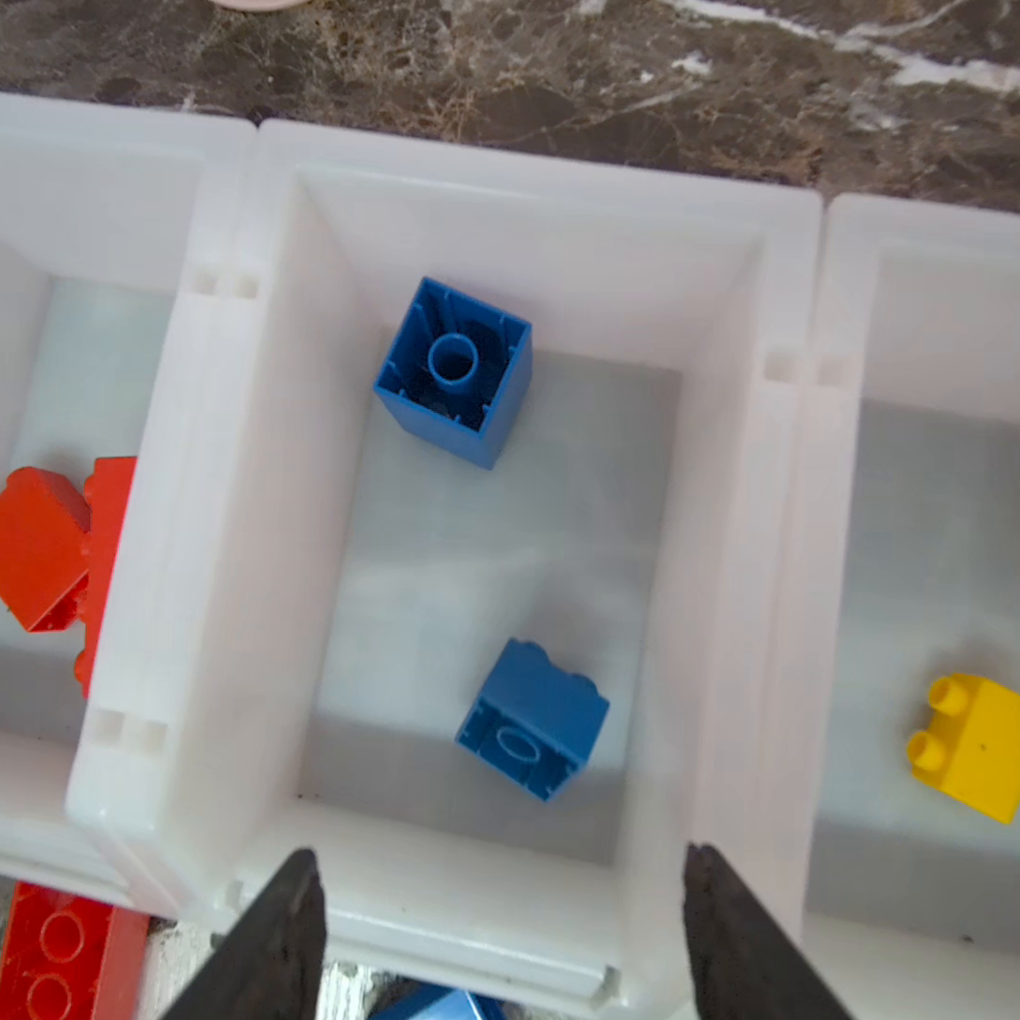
Drawing a vertical divider line midway between the small blue lego at (532, 724) and the yellow lego at (975, 751), which side of it is the yellow lego at (975, 751) on, left or right?
right
Turning the picture a quarter turn clockwise, is the small blue lego at (532, 724) then below or above the yellow lego at (975, 751)?
above
